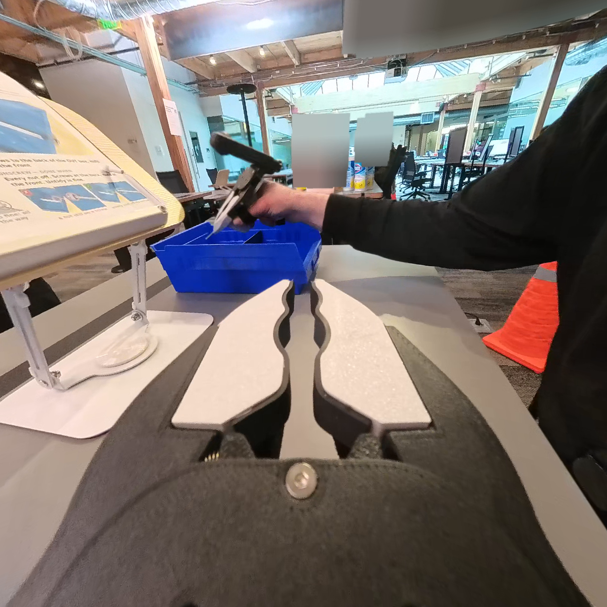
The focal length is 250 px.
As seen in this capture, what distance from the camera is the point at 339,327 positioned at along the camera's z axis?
0.09 m

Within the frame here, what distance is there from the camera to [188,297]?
0.51m

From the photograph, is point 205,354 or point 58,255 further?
point 58,255

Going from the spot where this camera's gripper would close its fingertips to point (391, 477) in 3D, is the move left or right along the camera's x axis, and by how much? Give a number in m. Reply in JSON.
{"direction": "right", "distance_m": 0.017}

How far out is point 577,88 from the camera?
4.57m

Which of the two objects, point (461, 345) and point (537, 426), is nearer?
point (537, 426)

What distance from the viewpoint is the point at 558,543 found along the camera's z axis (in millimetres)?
158

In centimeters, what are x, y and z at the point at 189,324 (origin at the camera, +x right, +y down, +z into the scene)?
(-18.3, 3.3, 40.9)

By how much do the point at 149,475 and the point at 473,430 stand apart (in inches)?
2.91

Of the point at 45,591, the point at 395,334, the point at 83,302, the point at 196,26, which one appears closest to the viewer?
the point at 45,591

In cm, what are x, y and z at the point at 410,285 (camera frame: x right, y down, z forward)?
(20.3, -3.5, 48.1)

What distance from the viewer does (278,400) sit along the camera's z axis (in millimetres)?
69

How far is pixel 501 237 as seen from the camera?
362 millimetres

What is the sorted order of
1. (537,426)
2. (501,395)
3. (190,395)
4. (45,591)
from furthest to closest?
(501,395) > (537,426) > (190,395) > (45,591)

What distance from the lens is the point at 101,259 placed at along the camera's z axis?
3.52m

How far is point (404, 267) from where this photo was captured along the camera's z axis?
0.55m

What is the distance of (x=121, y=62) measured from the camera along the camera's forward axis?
4427 millimetres

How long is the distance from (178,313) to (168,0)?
4.33 m

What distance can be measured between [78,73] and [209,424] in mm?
7545

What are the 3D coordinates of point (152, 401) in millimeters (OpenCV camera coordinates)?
(-40, 26, 68)

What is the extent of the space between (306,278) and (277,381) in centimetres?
38.4

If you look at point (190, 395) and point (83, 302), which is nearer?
point (190, 395)

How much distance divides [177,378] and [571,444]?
30.9cm

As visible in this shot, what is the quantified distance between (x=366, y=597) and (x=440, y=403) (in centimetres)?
4.4

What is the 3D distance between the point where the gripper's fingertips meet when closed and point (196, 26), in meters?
5.09

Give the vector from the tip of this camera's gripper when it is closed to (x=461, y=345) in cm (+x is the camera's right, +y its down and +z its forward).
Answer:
(20.1, 6.4, 18.1)

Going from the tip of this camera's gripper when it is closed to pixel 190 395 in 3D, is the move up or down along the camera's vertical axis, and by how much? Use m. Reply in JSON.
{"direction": "down", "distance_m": 0.035}
